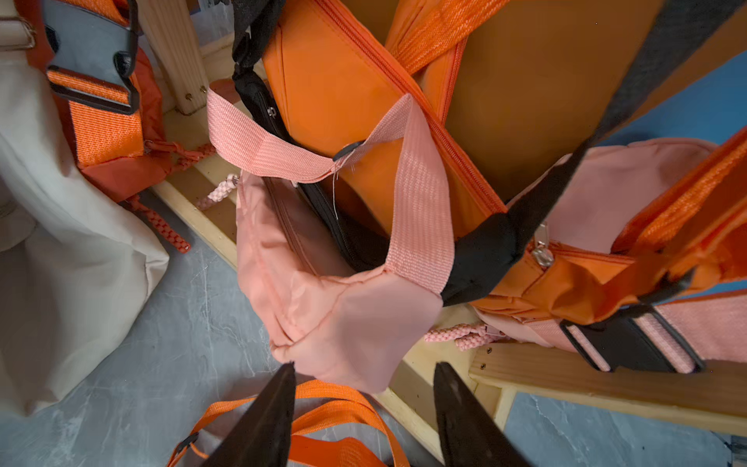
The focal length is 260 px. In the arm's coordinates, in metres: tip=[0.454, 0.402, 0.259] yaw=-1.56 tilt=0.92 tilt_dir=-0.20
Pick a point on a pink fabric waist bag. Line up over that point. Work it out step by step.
Pink fabric waist bag: at (343, 315)
Spot straight below the gripper: (343, 371)
Gap right in the picture ≈ -0.005 m
Gap up in the picture ≈ 0.023 m
Picture right, in the arm's axes = (cos(yaw), sin(yaw)) = (cos(-1.56), sin(-1.56)) = (0.011, -1.000)
Picture up, in the arm's axes = (-sin(yaw), cos(yaw)) = (1.000, 0.011)
Move = gap right × picture right + gap up × picture up = -0.005 × (0.011, -1.000) + 0.023 × (1.000, 0.011) = (0.023, 0.005) m
Goal = tip + move = (0.454, 0.402) + (0.023, 0.005) = (0.477, 0.407) m
Length of the move = √(0.023² + 0.005²) = 0.024 m
Lined up before the move (within 0.02 m)? 0.024 ≥ 0.02, so no
